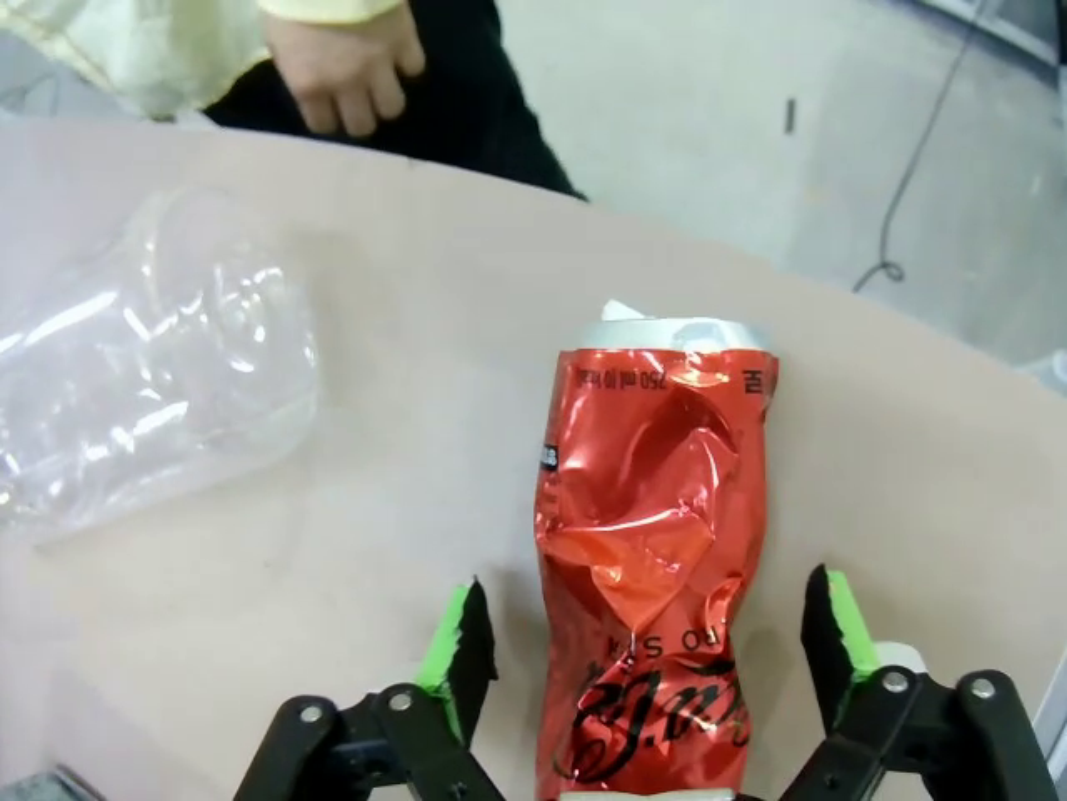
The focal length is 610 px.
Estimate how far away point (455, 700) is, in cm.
10.3
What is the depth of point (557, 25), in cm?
110.2
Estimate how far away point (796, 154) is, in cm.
100.5
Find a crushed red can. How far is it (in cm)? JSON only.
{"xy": [651, 524], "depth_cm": 11.9}
